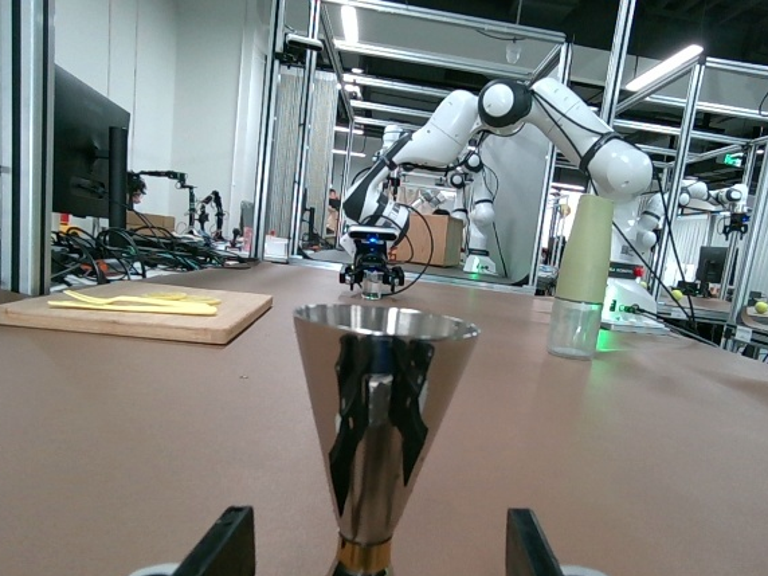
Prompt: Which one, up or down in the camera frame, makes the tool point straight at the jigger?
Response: up

